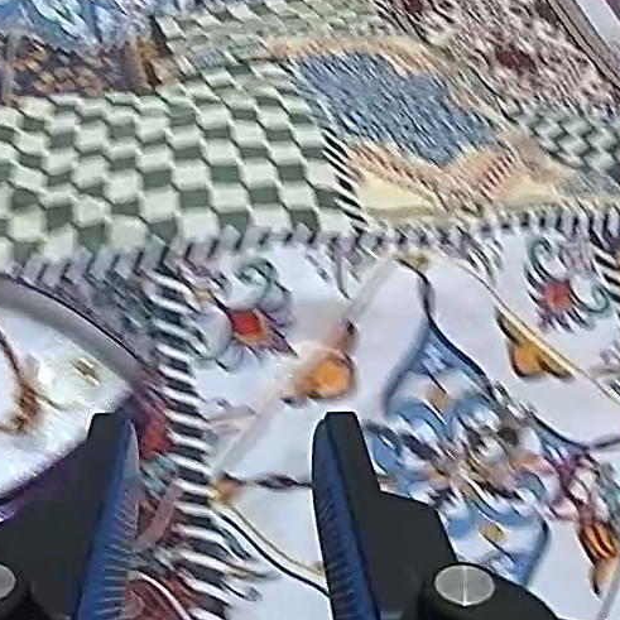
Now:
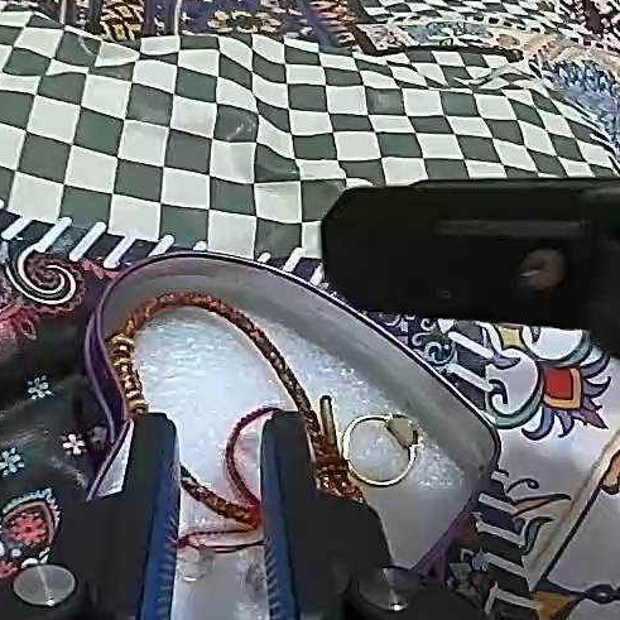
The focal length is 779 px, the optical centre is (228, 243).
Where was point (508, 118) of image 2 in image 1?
[223, 122]
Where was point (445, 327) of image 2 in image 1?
[147, 294]
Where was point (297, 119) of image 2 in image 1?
[50, 159]
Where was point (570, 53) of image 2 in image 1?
[343, 47]
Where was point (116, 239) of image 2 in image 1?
out of view
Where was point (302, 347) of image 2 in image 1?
[23, 323]
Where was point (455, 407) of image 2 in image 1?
[118, 351]
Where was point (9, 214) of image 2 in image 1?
out of view
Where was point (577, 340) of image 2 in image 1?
[261, 289]
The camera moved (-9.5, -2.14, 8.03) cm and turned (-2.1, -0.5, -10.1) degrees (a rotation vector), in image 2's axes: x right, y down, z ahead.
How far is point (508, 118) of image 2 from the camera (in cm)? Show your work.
Same point in image 1: (223, 122)
Lens distortion: too large to triangulate
Depth by eye ≈ 28.1 cm
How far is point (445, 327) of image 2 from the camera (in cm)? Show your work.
Same point in image 1: (147, 294)
Lens distortion: too large to triangulate
Depth by eye ≈ 22.6 cm
